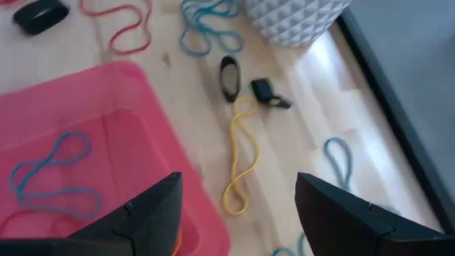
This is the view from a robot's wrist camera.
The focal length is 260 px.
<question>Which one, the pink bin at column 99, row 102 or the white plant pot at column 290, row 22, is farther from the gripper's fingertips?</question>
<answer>white plant pot</answer>
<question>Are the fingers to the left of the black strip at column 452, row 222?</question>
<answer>Yep</answer>
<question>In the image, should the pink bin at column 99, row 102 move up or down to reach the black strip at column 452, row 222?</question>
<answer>down</answer>
